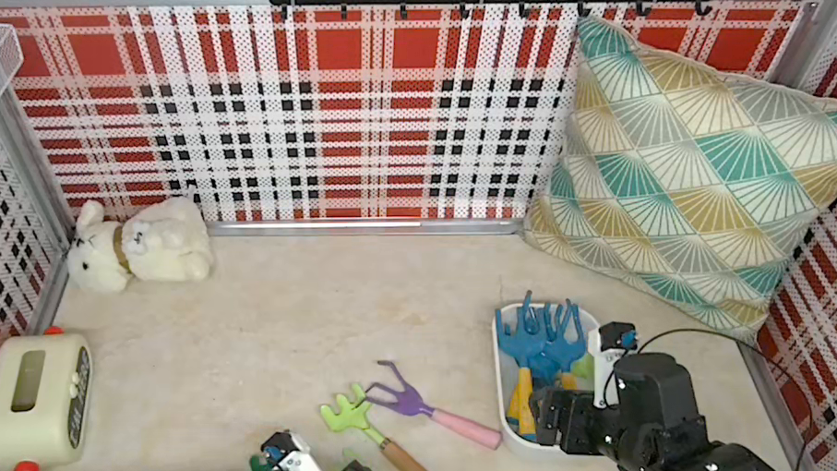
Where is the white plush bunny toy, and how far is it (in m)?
(169, 239), 1.067 m
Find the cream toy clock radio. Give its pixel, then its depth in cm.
(36, 398), 90.0 cm
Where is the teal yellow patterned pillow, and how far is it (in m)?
(682, 186), 0.936 m
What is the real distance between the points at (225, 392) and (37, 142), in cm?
53.7
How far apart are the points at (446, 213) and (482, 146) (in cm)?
16.5
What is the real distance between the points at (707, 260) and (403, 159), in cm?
51.6
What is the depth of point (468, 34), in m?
1.005
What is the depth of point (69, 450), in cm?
90.8
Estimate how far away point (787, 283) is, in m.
1.052
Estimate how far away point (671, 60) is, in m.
0.929
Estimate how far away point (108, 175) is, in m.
1.211
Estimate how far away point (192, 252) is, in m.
1.139
